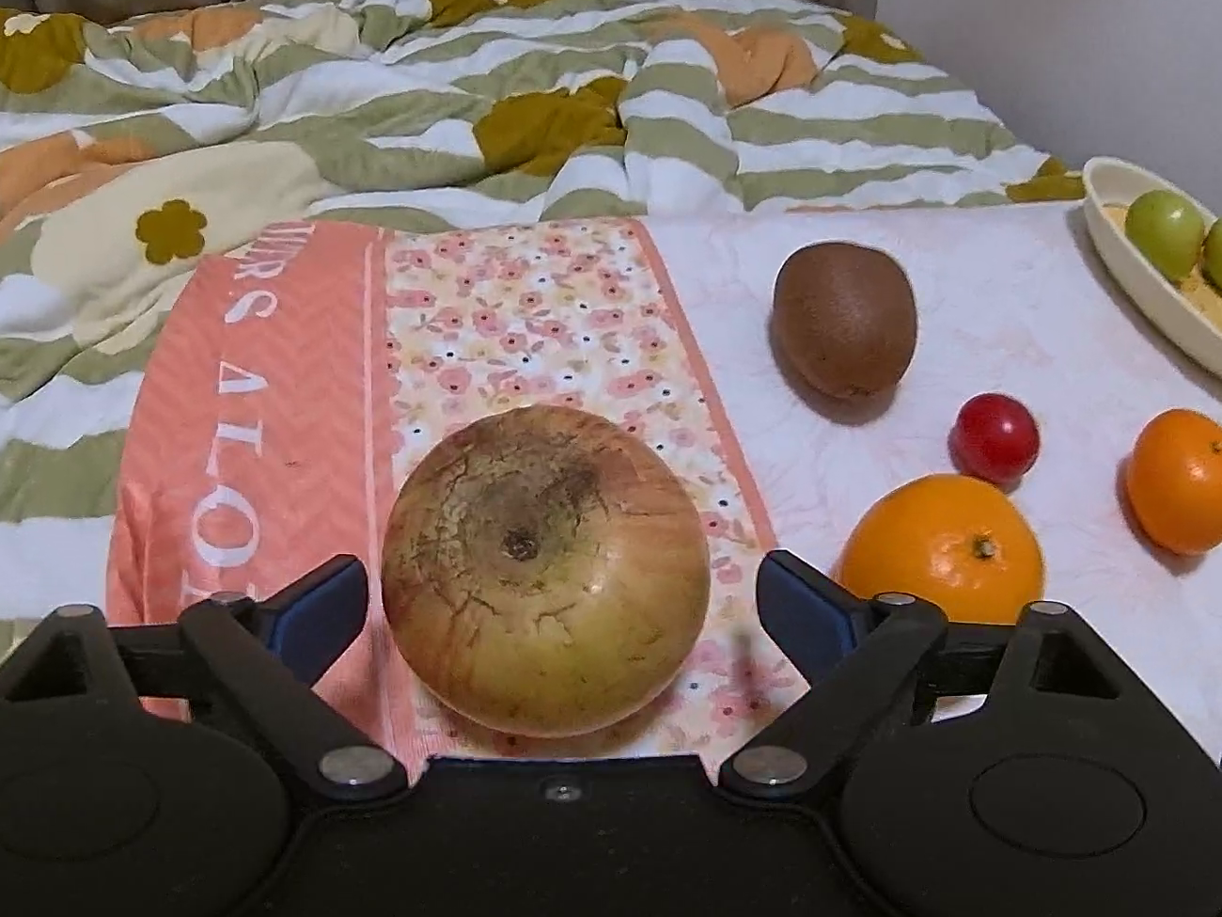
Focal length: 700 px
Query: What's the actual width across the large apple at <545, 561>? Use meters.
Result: 0.066 m
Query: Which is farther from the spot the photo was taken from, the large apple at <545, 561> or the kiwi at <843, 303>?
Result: the kiwi
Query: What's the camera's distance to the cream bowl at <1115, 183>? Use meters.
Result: 0.349 m
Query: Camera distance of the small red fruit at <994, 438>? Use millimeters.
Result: 204 mm
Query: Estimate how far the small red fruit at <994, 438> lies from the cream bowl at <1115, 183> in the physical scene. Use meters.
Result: 0.315 m
